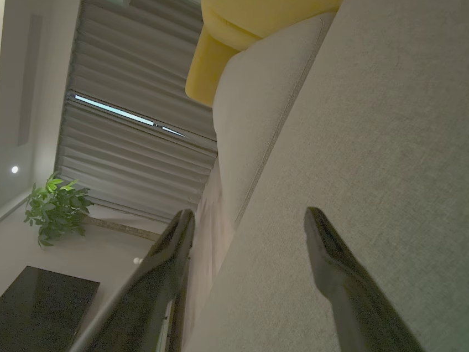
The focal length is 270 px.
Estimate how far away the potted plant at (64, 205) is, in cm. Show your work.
Real span ~ 76.4 cm
Edge pixels: (32, 226), (88, 191)
Span in pixels = sqrt((88 - 32)**2 + (226 - 191)**2) = 66 px
Distance = focal length * real span / span in pixels = 270 * 76.4 / 66 = 312.5 cm
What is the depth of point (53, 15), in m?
2.941
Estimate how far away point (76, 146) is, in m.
3.651
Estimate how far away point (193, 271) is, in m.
2.804
